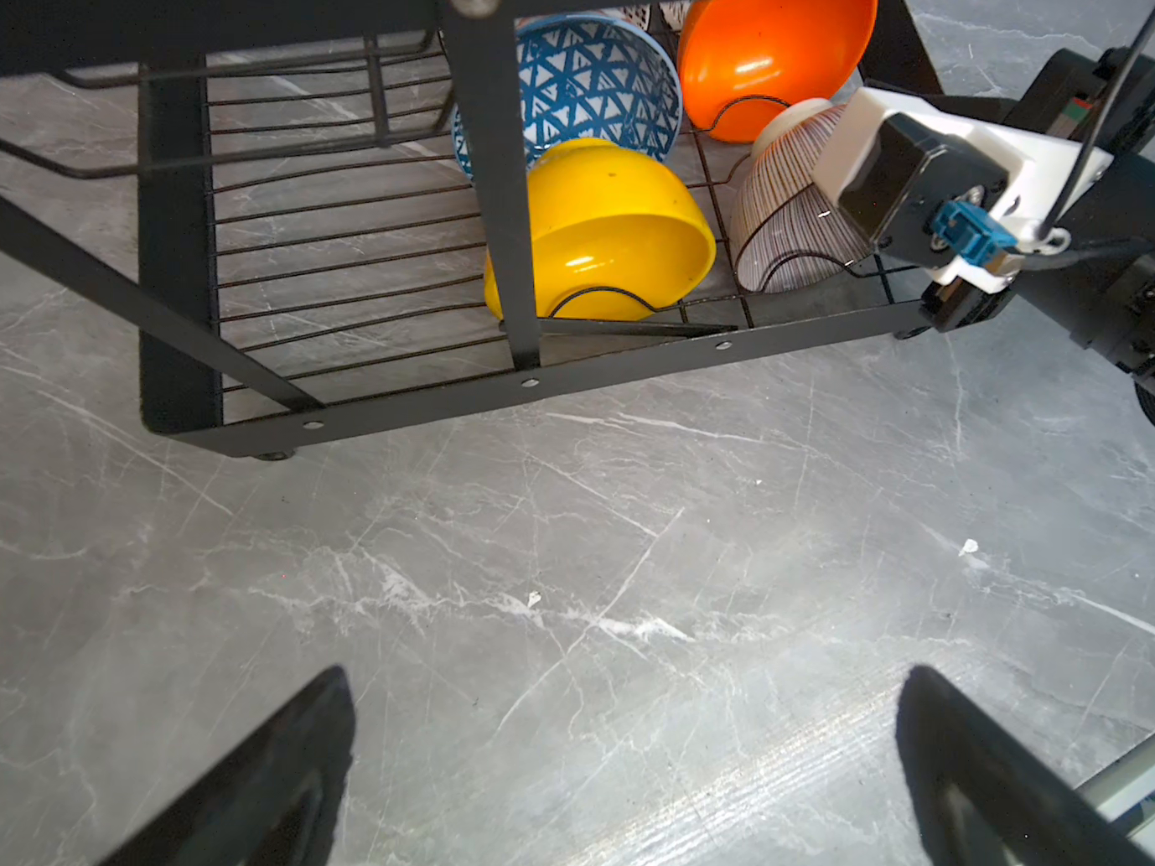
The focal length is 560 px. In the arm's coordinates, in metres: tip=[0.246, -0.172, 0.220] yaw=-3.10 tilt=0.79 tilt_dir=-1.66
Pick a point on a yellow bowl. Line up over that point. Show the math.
Yellow bowl: pixel (629, 191)
Spot straight below the gripper: (584, 614)
Gap right in the picture: about 0.010 m
Gap up in the picture: about 0.155 m
Picture right, in the arm's axes = (cos(yaw), sin(yaw)) = (cos(-3.10), sin(-3.10)) = (-0.999, -0.042)
Picture up, in the arm's axes = (-sin(yaw), cos(yaw)) = (0.042, -0.999)
Move = gap right * picture right + gap up * picture up = 0.010 * (-0.999, -0.042) + 0.155 * (0.042, -0.999) = (-0.003, -0.155) m
New position = tip + move = (0.246, -0.172) + (-0.003, -0.155) = (0.243, -0.327) m
Distance to move = sqrt((-0.003)^2 + (-0.155)^2) = 0.155 m
Lined up before moving (within 0.02 m)? 0.155 >= 0.02, so no
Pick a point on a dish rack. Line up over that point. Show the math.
Dish rack: pixel (311, 317)
Spot straight below the gripper: (584, 614)
Gap right in the picture: about -0.153 m
Gap up in the picture: about 0.146 m
Picture right, in the arm's axes = (cos(yaw), sin(yaw)) = (cos(-3.10), sin(-3.10)) = (-0.999, -0.042)
Picture up, in the arm's axes = (-sin(yaw), cos(yaw)) = (0.042, -0.999)
Move = gap right * picture right + gap up * picture up = -0.153 * (-0.999, -0.042) + 0.146 * (0.042, -0.999) = (0.159, -0.139) m
New position = tip + move = (0.246, -0.172) + (0.159, -0.139) = (0.405, -0.311) m
Distance to move = sqrt(0.159^2 + (-0.139)^2) = 0.211 m
Lined up before moving (within 0.02 m)? 0.211 >= 0.02, so no
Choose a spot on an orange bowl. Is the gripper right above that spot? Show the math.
Orange bowl: pixel (775, 41)
Spot straight below the gripper: (584, 614)
Gap right in the picture: about 0.107 m
Gap up in the picture: about 0.304 m
Picture right, in the arm's axes = (cos(yaw), sin(yaw)) = (cos(-3.10), sin(-3.10)) = (-0.999, -0.042)
Picture up, in the arm's axes = (-sin(yaw), cos(yaw)) = (0.042, -0.999)
Move = gap right * picture right + gap up * picture up = 0.107 * (-0.999, -0.042) + 0.304 * (0.042, -0.999) = (-0.094, -0.308) m
New position = tip + move = (0.246, -0.172) + (-0.094, -0.308) = (0.152, -0.480) m
Distance to move = sqrt((-0.094)^2 + (-0.308)^2) = 0.322 m
Lined up (within 0.02 m)? 0.322 >= 0.02, so no
